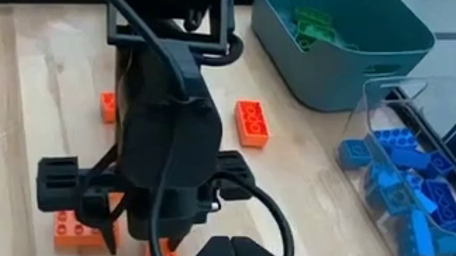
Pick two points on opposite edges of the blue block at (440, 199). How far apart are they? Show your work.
True span ≈ 5.5 cm
Opposite edges: (433, 180), (448, 221)
Span in pixels = sqrt((448 - 433)^2 + (221 - 180)^2) = 44 px
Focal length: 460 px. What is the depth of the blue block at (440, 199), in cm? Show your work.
Distance = focal length * true span / span in pixels = 460 * 5.5 / 44 = 57.5 cm
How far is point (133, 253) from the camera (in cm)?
46.4
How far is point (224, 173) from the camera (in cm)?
38.3
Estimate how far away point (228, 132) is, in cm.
59.8
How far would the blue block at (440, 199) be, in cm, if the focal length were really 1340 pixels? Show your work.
Distance = focal length * true span / span in pixels = 1340 * 5.5 / 44 = 167.5 cm
